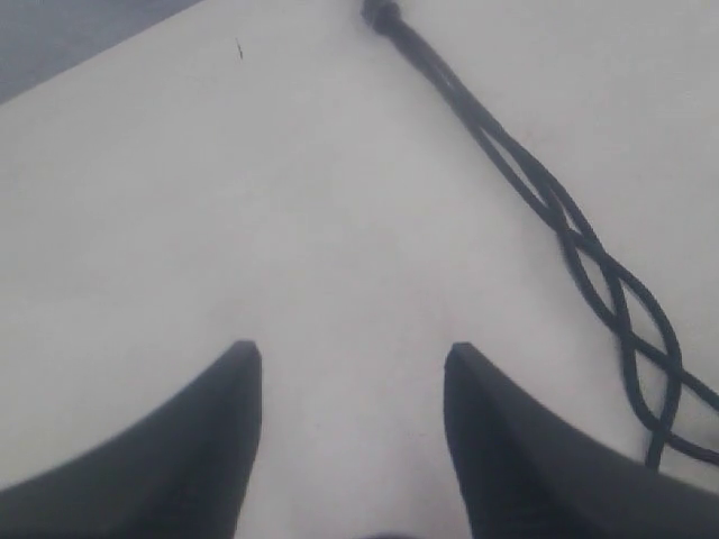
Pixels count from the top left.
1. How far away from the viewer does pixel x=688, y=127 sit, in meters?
Its depth is about 0.388 m.
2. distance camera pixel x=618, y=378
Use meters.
It's roughly 0.320 m from the lens.
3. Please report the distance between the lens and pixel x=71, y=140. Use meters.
It's roughly 0.481 m from the lens.
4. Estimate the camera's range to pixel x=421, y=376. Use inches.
It's about 13.3 in away.
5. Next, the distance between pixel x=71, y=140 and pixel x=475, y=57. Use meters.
Roughly 0.349 m in a straight line.
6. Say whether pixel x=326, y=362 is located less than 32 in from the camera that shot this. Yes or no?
Yes
